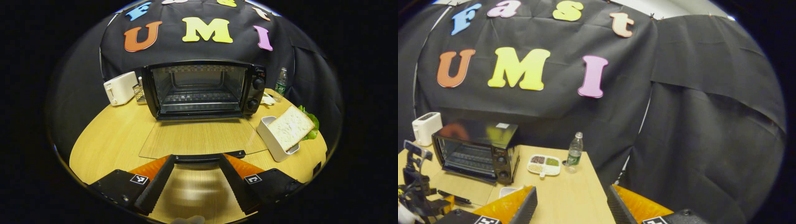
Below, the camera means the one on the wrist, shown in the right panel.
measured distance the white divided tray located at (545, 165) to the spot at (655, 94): 32 inches
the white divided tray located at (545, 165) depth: 24 inches
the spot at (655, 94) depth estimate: 36 inches
